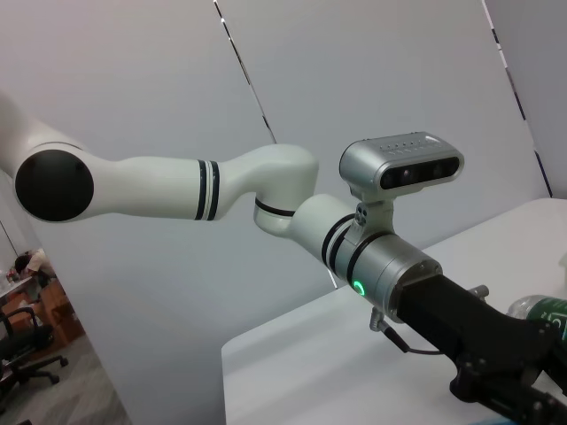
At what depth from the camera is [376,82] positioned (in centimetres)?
87.3

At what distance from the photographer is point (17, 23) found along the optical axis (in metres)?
0.79

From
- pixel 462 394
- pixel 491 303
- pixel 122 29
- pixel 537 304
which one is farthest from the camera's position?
pixel 122 29

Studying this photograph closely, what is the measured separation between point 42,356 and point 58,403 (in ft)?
3.89

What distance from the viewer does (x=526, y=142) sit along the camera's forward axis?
914 mm

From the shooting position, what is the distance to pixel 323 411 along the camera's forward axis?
0.54 m

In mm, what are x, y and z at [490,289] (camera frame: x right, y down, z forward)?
(244, 93, 655)

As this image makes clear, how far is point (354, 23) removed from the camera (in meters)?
0.86

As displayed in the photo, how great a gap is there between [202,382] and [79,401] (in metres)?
2.56

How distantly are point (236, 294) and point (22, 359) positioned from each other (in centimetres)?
378.2

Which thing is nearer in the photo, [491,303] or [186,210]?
[186,210]

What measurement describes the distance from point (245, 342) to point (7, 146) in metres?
0.49

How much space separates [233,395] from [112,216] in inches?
13.77

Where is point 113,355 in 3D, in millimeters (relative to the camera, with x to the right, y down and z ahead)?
(-283, 229, 873)

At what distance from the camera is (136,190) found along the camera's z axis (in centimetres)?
48.0

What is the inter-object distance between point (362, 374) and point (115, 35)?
23.74 inches

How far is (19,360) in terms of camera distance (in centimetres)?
400.5

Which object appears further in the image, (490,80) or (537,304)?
(490,80)

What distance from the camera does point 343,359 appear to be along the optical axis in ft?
2.08

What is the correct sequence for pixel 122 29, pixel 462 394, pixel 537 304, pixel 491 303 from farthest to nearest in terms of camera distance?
pixel 122 29
pixel 491 303
pixel 537 304
pixel 462 394

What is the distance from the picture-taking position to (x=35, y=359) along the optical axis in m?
4.21

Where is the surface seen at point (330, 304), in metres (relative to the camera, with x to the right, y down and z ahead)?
(0.064, 0.141, 0.837)
